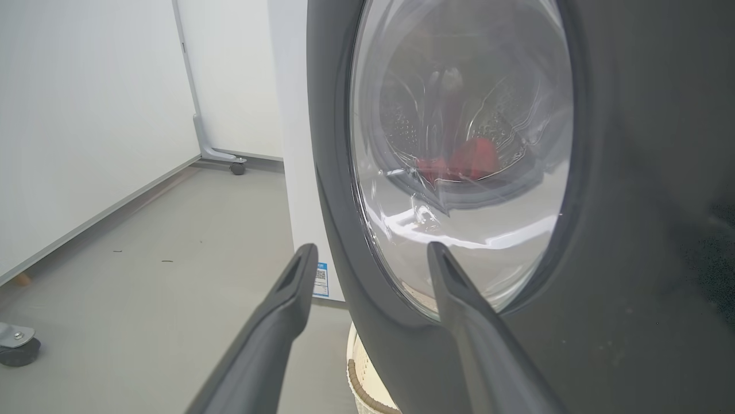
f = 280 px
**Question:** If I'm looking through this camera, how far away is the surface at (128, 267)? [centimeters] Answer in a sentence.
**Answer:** The depth is 55.1 centimeters.

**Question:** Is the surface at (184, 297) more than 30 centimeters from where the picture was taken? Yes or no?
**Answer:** Yes.

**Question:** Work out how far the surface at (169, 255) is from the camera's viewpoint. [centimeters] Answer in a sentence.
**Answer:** It's about 60.2 centimeters away.

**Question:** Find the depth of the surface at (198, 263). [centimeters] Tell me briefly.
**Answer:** 60.6 centimeters.

